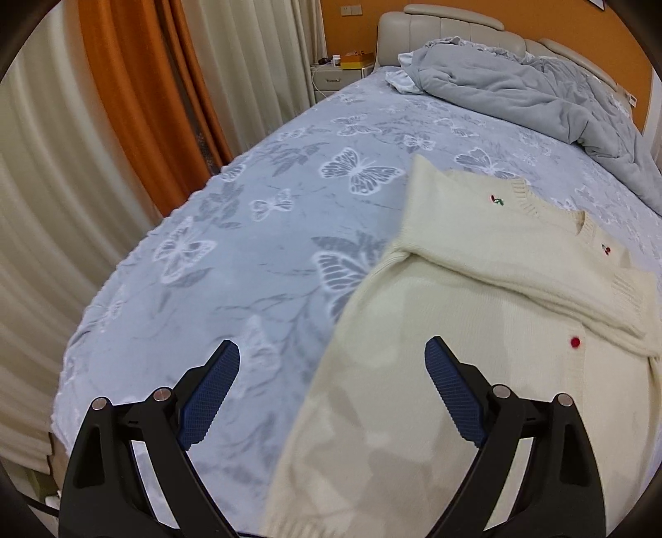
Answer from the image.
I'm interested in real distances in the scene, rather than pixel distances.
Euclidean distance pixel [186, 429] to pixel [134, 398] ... 22.6 cm.
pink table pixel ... Not in the image.
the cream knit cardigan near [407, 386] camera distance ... 17.6 cm.
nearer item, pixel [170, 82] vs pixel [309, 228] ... Pixel [309, 228].
